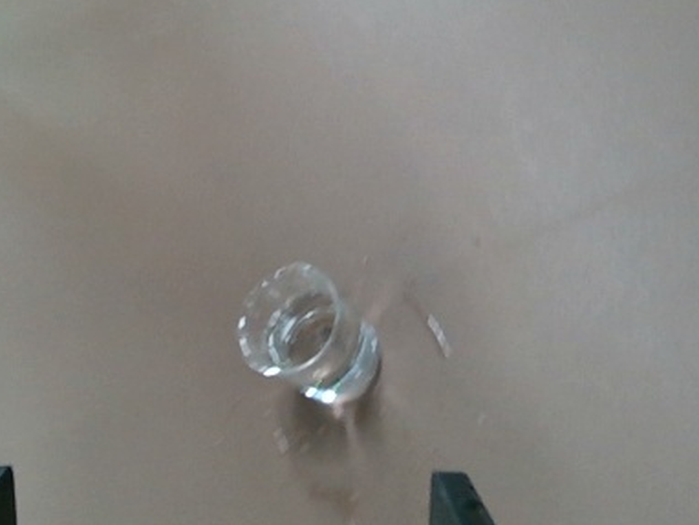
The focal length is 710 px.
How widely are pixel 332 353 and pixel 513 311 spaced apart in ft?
0.28

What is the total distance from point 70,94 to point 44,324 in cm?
19.5

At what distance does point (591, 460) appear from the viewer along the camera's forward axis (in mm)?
295

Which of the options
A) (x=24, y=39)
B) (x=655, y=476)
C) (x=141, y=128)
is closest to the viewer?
(x=655, y=476)

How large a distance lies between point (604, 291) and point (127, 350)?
0.25 meters

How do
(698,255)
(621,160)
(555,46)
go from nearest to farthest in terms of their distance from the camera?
(698,255) → (621,160) → (555,46)

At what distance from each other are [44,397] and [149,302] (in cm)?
8.4

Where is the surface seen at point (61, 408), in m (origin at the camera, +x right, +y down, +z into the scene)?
(-0.167, 0.085, 0.398)

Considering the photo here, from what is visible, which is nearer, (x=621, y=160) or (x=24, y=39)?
(x=621, y=160)

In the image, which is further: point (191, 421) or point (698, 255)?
point (191, 421)

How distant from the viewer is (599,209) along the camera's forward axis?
0.34m

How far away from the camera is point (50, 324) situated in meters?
0.43

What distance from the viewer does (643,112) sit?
0.35 m

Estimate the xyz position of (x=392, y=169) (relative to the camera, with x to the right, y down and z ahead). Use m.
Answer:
(0.022, -0.051, 0.387)

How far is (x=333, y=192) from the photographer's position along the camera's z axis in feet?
1.29

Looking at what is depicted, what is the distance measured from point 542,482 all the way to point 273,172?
0.22m

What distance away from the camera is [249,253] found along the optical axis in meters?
0.40

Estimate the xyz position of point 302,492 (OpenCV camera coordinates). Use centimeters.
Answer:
(-2.2, 10.5, 32.9)

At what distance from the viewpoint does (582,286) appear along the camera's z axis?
325mm

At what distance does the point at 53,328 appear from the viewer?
42.6cm

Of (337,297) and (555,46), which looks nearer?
(337,297)

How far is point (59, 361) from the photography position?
0.41m

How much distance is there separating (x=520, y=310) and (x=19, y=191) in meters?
0.37
